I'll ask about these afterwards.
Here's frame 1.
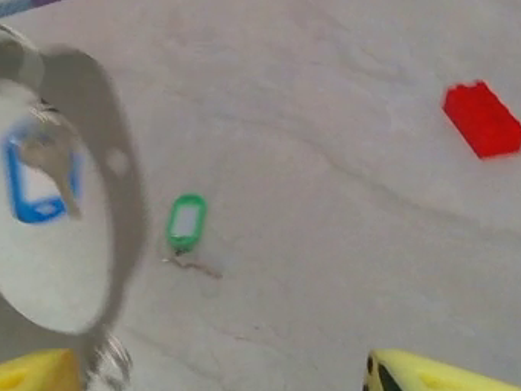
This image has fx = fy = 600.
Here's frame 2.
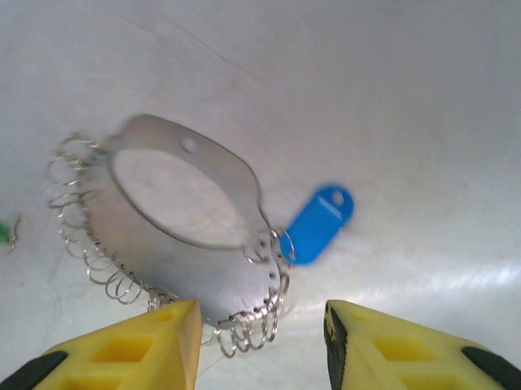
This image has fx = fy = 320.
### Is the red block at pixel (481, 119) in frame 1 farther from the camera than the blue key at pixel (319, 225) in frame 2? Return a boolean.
true

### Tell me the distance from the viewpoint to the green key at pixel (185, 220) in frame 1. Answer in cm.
39.7

